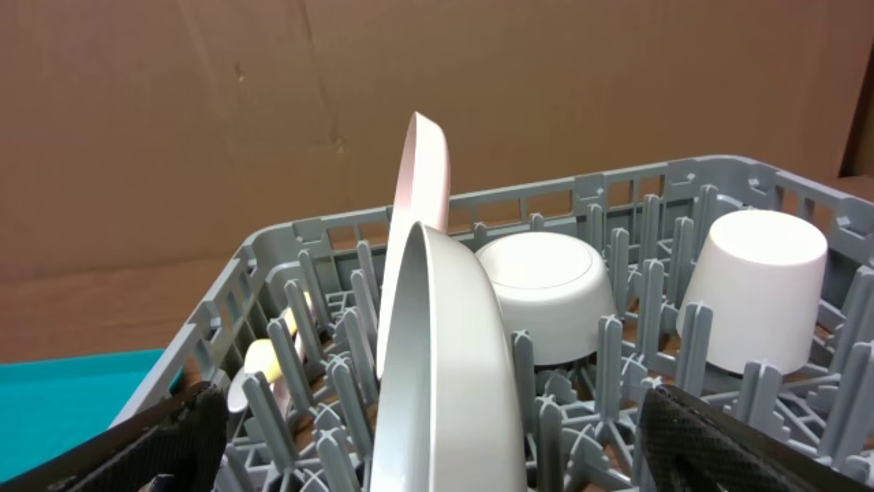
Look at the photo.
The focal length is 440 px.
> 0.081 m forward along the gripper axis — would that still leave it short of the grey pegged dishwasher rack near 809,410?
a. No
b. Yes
b
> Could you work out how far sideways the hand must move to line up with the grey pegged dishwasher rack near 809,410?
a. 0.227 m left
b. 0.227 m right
b
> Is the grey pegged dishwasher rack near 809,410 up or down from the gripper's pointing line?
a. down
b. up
a
